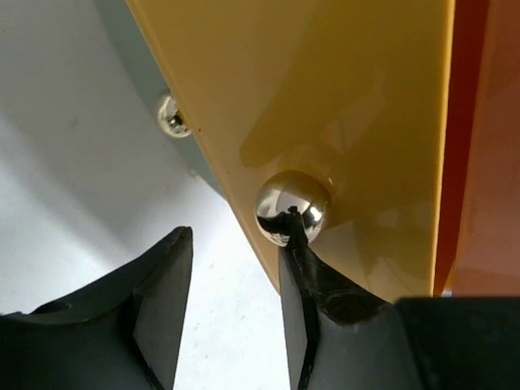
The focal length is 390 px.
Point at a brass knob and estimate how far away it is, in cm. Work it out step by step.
Pixel: (290, 193)
Endpoints: (254, 209), (327, 209)
Apparent size = 327 − 254 = 73 px
True size ≈ 2.3 cm
Distance = focal length × true size ÷ apparent size = 390 × 2.3 ÷ 73 = 12.3 cm
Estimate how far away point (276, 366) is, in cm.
48.0
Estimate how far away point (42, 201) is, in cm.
19.9
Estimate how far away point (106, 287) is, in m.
0.088
